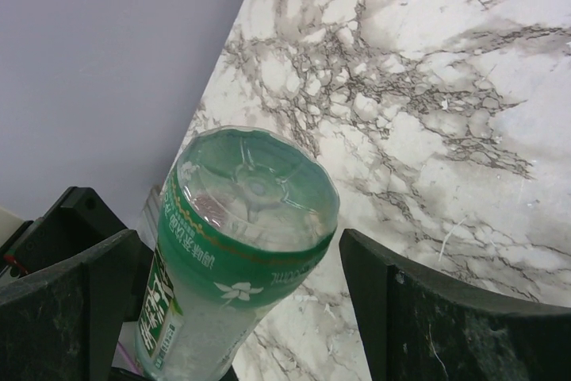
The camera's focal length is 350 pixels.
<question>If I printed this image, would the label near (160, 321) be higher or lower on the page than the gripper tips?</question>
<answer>lower</answer>
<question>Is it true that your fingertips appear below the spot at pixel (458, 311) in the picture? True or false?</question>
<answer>false</answer>
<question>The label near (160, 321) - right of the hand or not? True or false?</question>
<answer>false</answer>
